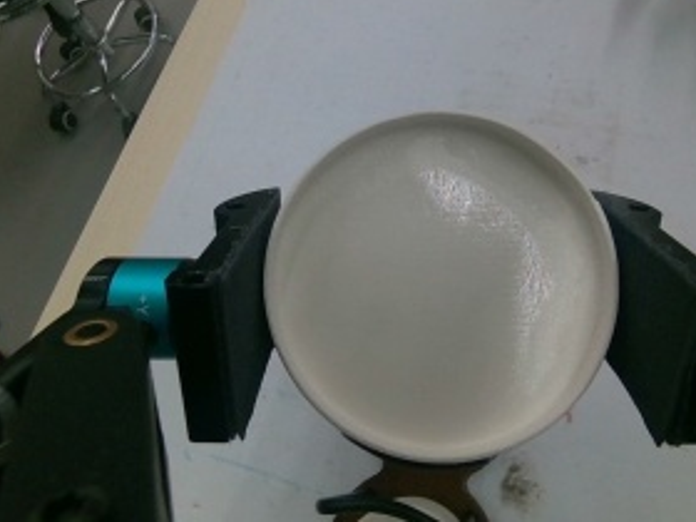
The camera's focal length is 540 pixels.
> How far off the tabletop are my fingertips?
11 in.
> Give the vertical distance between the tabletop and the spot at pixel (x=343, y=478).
0 in.
